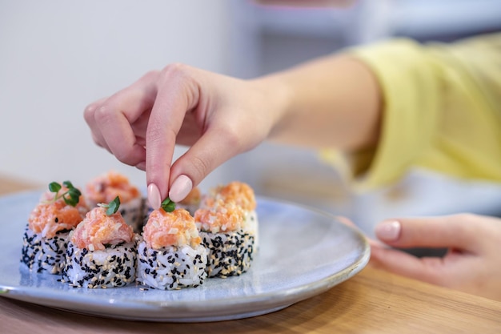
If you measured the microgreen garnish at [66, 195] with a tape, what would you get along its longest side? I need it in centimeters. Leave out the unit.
2.0
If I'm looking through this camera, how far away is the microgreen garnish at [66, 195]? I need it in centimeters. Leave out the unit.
52.2
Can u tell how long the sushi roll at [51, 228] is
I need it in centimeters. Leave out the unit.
5.4
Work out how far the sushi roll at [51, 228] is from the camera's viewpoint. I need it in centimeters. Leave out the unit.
49.3
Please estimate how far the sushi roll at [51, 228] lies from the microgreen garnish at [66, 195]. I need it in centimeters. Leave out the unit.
3.4
